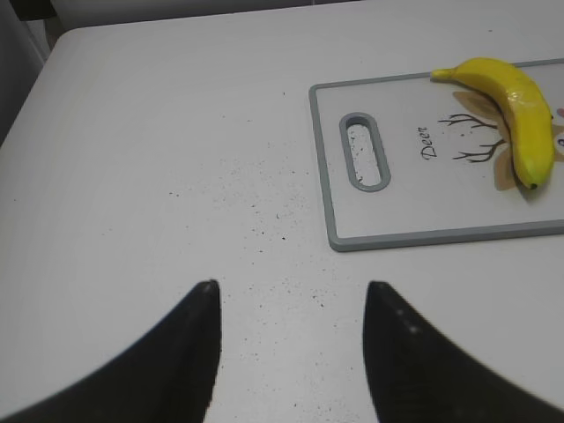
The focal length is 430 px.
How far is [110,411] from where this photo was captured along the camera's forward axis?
2.47 inches

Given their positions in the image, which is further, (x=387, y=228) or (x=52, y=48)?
(x=52, y=48)

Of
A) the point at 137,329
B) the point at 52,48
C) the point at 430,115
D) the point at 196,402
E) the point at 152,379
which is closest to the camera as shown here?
the point at 152,379

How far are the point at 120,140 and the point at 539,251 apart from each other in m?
0.432

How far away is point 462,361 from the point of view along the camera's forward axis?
0.260 feet

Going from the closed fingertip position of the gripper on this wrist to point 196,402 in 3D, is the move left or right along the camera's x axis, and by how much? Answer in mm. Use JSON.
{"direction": "left", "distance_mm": 22}

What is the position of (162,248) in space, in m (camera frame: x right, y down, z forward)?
(-0.112, 0.045, 0.397)

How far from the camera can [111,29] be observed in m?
0.642

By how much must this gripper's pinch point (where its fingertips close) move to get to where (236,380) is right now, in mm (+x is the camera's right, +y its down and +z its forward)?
(-38, 101, 200)

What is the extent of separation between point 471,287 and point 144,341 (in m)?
0.318

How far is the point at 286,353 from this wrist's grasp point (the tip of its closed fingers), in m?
0.225

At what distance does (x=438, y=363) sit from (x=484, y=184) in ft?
1.184

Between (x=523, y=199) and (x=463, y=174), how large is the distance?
5.4 centimetres

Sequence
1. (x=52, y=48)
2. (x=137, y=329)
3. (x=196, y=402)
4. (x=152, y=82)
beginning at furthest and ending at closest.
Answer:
(x=52, y=48), (x=152, y=82), (x=137, y=329), (x=196, y=402)

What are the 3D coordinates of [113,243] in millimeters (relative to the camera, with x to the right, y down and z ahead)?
(-160, 41, 405)

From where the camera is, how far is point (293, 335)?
33.6 centimetres

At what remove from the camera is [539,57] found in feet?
1.688

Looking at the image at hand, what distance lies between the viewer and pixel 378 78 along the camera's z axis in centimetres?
51.2

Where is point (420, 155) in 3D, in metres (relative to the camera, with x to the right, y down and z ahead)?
(0.135, -0.043, 0.431)

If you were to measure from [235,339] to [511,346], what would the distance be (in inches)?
8.03

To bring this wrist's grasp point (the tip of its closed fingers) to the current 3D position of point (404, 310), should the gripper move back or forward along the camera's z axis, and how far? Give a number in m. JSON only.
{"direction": "back", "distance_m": 0.021}

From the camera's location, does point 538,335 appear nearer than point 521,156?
Yes

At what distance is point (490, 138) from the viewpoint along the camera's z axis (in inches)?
17.14

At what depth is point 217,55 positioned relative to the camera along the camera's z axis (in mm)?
578

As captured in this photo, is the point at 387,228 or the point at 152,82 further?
the point at 152,82

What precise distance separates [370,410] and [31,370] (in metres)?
0.258

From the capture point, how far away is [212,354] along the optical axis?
10.9 centimetres
